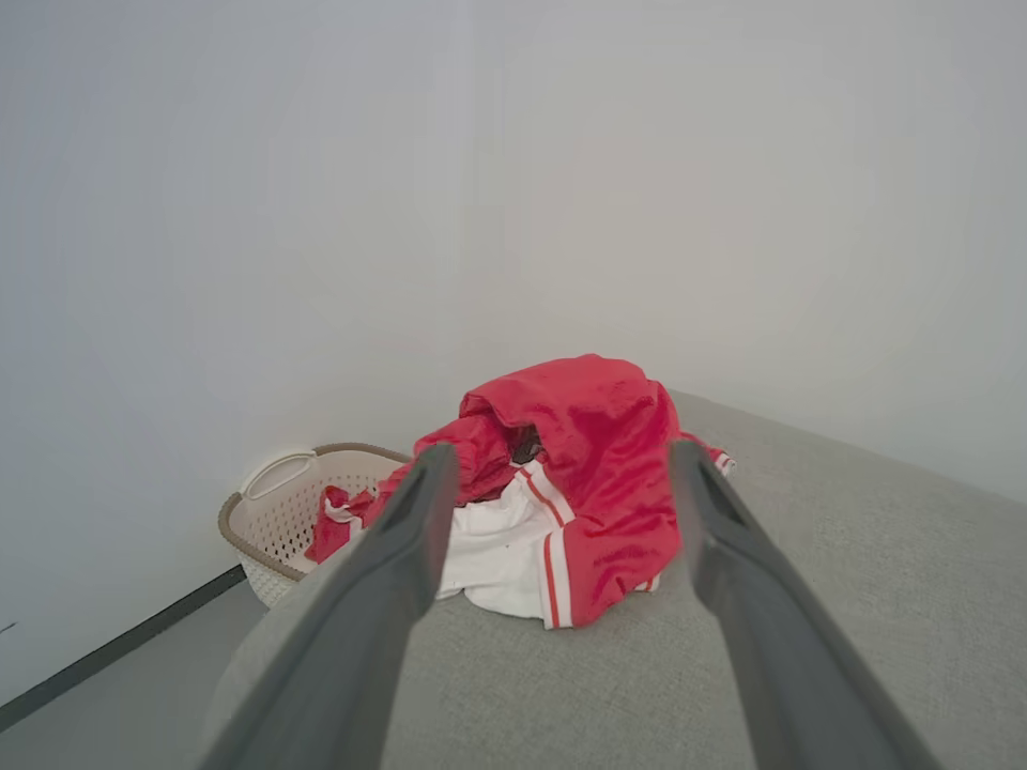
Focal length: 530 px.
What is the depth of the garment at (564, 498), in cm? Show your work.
Real size ≈ 16.0 cm
Edges: (539, 365), (588, 623)
Size in pixels = sqrt((588 - 539)^2 + (623 - 365)^2) = 263 px
Depth = focal length * real size / size in pixels = 530 * 16.0 / 263 = 32.2 cm
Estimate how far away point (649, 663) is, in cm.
27.2
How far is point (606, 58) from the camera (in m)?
0.63
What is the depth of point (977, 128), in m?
0.50
